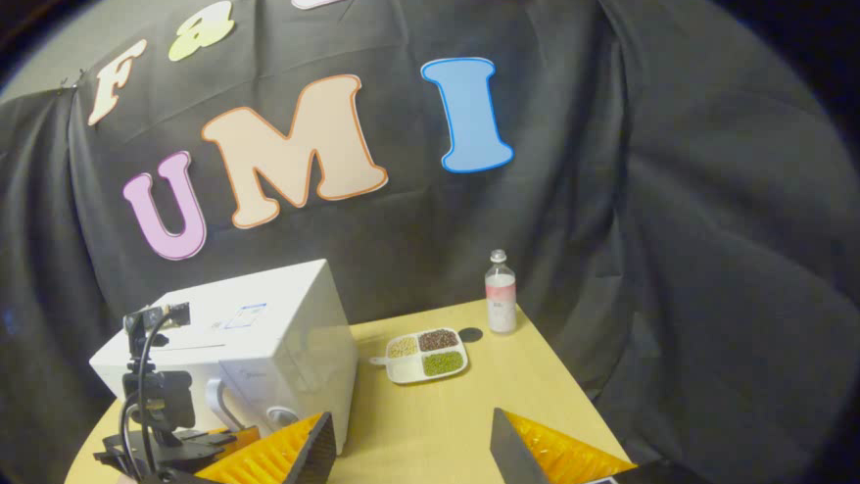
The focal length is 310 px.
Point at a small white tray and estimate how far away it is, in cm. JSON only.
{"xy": [405, 365], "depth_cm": 59.2}
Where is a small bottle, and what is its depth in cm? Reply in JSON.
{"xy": [501, 280], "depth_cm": 57.4}
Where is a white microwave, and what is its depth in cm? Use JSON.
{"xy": [262, 349], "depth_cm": 31.0}
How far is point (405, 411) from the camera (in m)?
0.497
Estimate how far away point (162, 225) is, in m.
0.621
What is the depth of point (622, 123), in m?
0.524
